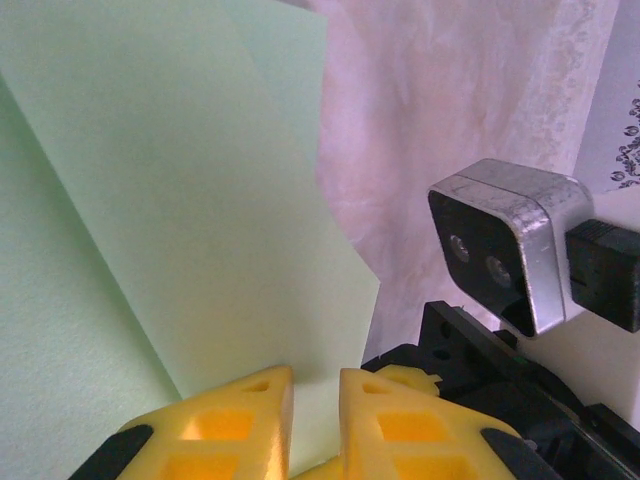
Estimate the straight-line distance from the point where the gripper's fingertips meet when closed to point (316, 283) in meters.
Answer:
0.03

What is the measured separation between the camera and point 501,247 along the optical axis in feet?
0.32

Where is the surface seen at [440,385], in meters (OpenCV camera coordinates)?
(0.041, 0.046, 0.127)

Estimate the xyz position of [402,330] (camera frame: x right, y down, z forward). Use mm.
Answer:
(42, 41, 186)

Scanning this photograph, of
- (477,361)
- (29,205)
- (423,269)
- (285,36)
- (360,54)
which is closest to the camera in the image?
(29,205)

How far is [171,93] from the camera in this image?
0.07 m

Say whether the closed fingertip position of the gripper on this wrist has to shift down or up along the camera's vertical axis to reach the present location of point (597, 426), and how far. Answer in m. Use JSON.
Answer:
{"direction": "down", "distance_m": 0.018}

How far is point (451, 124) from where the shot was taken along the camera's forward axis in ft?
0.56

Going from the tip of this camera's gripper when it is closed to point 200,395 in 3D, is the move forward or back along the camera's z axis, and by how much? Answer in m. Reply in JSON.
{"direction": "back", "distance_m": 0.019}

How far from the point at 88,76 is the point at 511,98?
0.767 feet

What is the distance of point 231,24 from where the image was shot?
0.07 meters

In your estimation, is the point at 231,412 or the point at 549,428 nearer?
the point at 231,412

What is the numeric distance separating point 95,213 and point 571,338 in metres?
0.13

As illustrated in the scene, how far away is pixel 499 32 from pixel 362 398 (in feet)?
0.64

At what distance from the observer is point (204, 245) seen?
0.253 ft

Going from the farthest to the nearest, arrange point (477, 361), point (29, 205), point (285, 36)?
point (477, 361) → point (285, 36) → point (29, 205)

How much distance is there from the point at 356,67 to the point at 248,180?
5.6 centimetres

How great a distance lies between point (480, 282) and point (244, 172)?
8.0cm

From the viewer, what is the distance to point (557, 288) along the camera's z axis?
0.10 m

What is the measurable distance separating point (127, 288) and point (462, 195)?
8.6 centimetres

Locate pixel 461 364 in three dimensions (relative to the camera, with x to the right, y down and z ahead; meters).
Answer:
(0.052, 0.043, 0.138)

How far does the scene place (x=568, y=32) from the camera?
295mm

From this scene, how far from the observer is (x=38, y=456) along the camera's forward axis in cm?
7.1

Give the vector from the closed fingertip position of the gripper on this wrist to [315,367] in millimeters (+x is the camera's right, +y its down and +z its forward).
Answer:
(0, -2, 9)

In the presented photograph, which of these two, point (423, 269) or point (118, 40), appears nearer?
point (118, 40)

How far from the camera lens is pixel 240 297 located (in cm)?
8.4

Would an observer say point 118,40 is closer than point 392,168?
Yes
